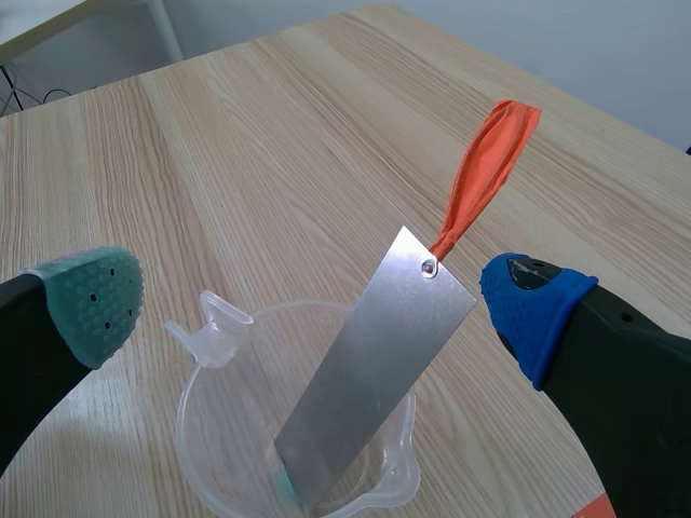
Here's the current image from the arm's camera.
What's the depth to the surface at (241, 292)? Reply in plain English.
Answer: The z-distance from the camera to the surface at (241, 292) is 31.2 cm.
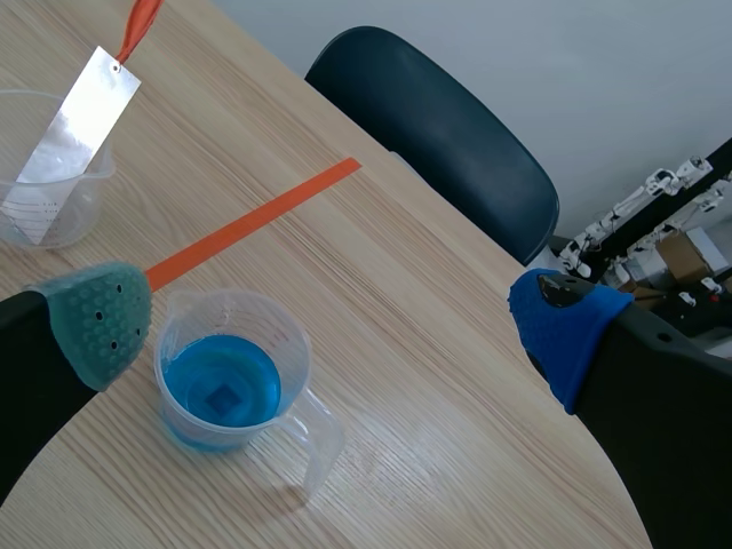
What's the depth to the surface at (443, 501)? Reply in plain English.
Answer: The z-distance from the camera to the surface at (443, 501) is 36.3 cm.
